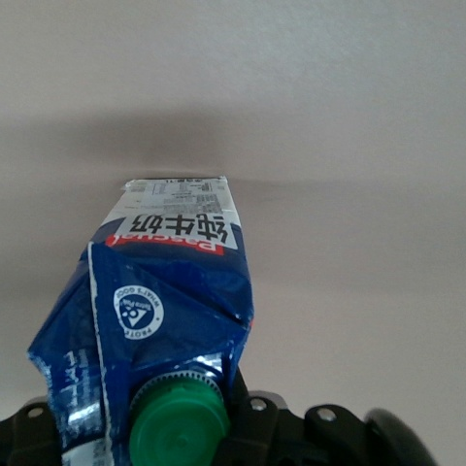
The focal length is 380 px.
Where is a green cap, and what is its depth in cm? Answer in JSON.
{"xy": [180, 419], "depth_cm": 10.7}
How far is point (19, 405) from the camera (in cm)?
36.9
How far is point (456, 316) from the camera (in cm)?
30.7
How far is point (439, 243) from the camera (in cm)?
28.5
